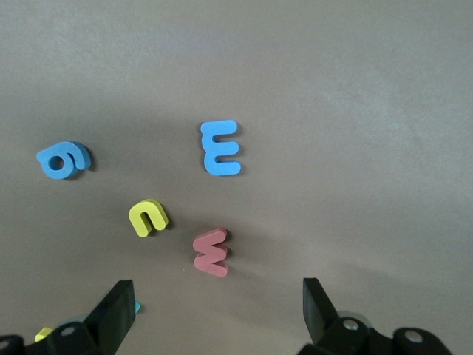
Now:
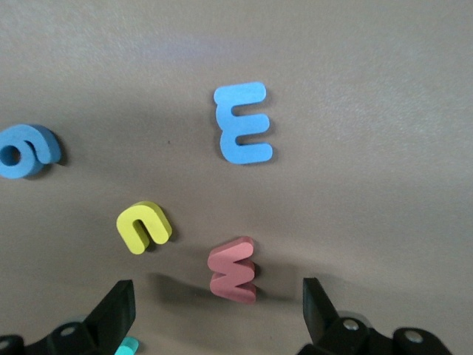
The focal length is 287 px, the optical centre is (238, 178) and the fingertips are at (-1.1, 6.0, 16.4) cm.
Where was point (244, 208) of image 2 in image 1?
[220, 207]
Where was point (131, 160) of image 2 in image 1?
[140, 169]
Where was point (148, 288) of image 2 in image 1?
[148, 262]
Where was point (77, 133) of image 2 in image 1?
[103, 148]
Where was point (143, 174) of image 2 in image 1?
[148, 180]
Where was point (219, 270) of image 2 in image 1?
[200, 251]
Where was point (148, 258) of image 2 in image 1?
[150, 240]
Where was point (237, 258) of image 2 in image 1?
[214, 242]
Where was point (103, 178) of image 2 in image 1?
[120, 181]
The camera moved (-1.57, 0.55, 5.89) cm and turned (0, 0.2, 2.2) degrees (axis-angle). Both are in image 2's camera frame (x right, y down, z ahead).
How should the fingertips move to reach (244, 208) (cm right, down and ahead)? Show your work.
In image 1: (220, 207)
Lens distortion: small
Without the rotation = (220, 207) rotated by (0, -0.2, -2.2) degrees = (220, 208)
Parallax in x = 220 - 244 = -24 px
Pixels from centre = 220 - 238 = -18 px
Depth = (focal length × move right - pixels from centre × move ahead) / parallax = (287 × (-1.57) - (-18) × 5.89) / (-24) = (-450.59 - (-106.02)) / (-24) = -344.57 / (-24) = 14.4 cm
Right of the camera = (x - centre x) × depth / focal length = (244 - 238) × 14.4 / 287 = 0.3 cm
Down from the camera = (y - centre y) × depth / focal length = (208 - 178) × 14.4 / 287 = 1.5 cm
From the fingertips = (right, down, depth) - fingertips = (0.3, 1.5, 14.4) - (-1.1, 6.0, 16.4) = (1.4, -4.5, -2.0) cm
Between the fingers? no
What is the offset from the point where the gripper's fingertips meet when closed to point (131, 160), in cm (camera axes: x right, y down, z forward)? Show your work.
In image 1: (140, 169)
Lens distortion: small
Without the rotation = (140, 169) rotated by (0, -0.2, -2.2) degrees = (139, 173)
Parallax in y = 173 - 160 = 13 px
Pixels from centre = 173 - 178 = -5 px
Depth = (focal length × move down - pixels from centre × move ahead) / parallax = (287 × 0.55 - (-5) × 5.89) / 13 = (157.85 - (-29.45)) / 13 = 187.3 / 13 = 14.4 cm
Right of the camera = (x - centre x) × depth / focal length = (131 - 238) × 14.4 / 287 = -5.4 cm
Down from the camera = (y - centre y) × depth / focal length = (160 - 178) × 14.4 / 287 = -0.9 cm
From the fingertips = (right, down, depth) - fingertips = (-5.4, -0.9, 14.4) - (-1.1, 6.0, 16.4) = (-4.3, -6.9, -2.0) cm
Between the fingers? no
